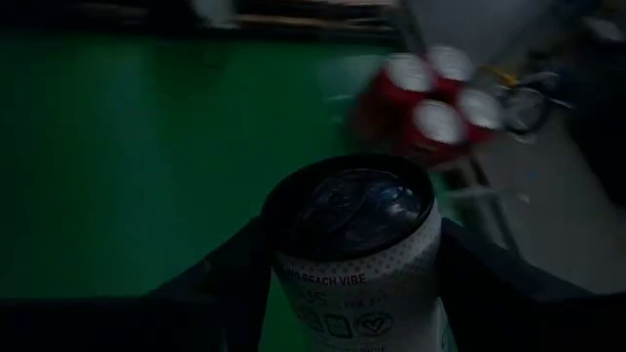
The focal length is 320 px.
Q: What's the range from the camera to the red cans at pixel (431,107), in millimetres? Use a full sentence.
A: Relative to the camera, the red cans at pixel (431,107) sits at a depth of 347 millimetres.
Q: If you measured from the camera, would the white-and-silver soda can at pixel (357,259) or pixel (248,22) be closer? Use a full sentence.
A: Of the white-and-silver soda can at pixel (357,259) and pixel (248,22), the one in front from the camera's view is the white-and-silver soda can at pixel (357,259).
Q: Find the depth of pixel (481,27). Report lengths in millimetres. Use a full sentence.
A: The z-distance from the camera to pixel (481,27) is 2230 millimetres.
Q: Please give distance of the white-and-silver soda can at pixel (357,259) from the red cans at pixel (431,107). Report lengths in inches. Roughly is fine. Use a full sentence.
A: The white-and-silver soda can at pixel (357,259) and the red cans at pixel (431,107) are 12 inches apart.
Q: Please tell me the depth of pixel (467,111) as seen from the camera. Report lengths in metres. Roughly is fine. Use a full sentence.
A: The distance from the camera to pixel (467,111) is 0.36 metres.
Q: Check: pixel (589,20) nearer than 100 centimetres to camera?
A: no
